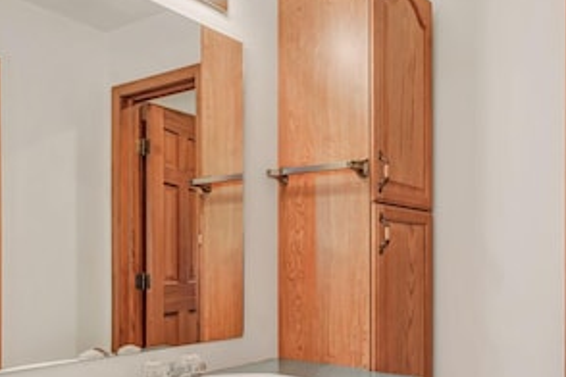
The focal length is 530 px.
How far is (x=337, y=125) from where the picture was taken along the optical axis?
5.78 feet

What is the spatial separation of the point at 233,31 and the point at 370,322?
3.38 ft

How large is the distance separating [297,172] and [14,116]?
0.76m

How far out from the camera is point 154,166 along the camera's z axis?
163 cm

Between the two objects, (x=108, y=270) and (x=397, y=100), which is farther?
(x=397, y=100)

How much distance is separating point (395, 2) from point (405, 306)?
1024 millimetres

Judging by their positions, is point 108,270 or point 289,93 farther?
point 289,93

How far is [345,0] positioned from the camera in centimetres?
179

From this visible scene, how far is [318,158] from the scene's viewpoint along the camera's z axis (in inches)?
71.0

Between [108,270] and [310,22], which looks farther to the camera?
[310,22]

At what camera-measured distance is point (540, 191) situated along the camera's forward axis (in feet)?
5.54

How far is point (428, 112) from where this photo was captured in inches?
77.5

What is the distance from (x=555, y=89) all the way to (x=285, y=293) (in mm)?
1162

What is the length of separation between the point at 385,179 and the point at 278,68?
58 cm

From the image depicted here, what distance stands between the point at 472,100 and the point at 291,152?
691mm

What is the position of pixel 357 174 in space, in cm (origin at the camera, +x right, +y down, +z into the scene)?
(24, -4, 169)

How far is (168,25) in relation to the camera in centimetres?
171

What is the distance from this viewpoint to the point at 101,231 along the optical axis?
1.50m

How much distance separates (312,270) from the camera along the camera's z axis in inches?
70.4

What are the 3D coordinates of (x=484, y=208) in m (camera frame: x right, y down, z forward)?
(0.73, 0.07, 1.83)

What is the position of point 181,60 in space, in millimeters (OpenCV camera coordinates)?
(-266, -356, 1729)
